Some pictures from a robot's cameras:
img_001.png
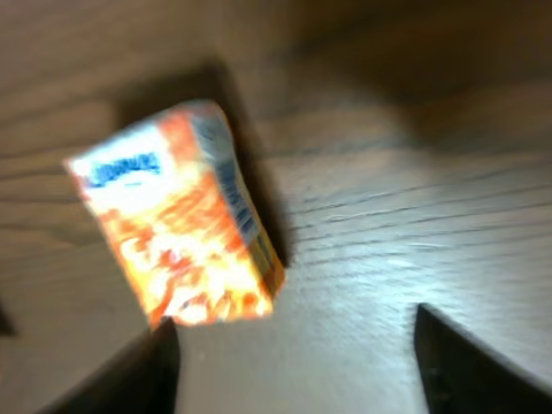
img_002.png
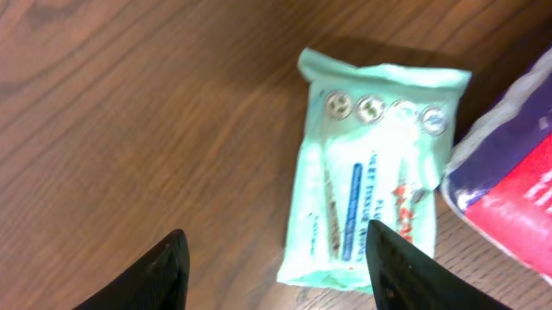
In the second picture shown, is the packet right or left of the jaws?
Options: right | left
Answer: right
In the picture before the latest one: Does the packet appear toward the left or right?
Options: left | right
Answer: left
